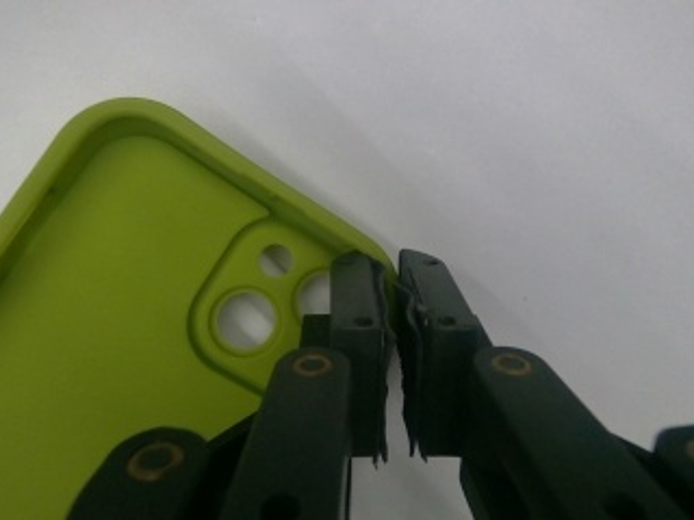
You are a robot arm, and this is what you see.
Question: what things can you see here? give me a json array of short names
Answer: ["green phone case", "black gripper", "white surface"]

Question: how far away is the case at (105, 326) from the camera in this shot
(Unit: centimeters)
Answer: ~8 cm.

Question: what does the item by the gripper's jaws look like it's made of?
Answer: it looks like a soft, flexible material such as silicone or rubber.

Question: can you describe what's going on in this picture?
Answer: a dark robot gripper is reaching in from the bottom, with its two jaws at the corner of a green phone case. the case lies with its inside facing up on a plain, pale surface, and its camera cutouts are partly hidden by the gripper.

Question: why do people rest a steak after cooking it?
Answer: resting lets the juices settle back into the meat so fewer run out when you cut it.

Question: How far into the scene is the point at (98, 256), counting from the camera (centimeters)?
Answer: ~8 cm.

